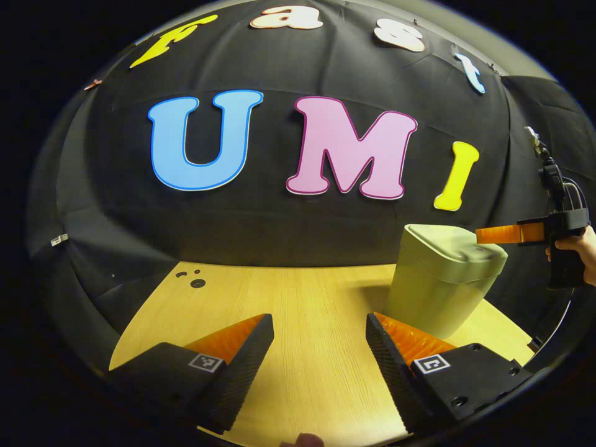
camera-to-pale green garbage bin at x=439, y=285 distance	259 millimeters
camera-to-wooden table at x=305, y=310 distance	473 millimeters
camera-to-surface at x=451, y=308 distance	262 millimeters
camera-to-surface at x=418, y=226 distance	396 millimeters
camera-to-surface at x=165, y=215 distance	500 millimeters
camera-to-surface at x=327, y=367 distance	296 millimeters
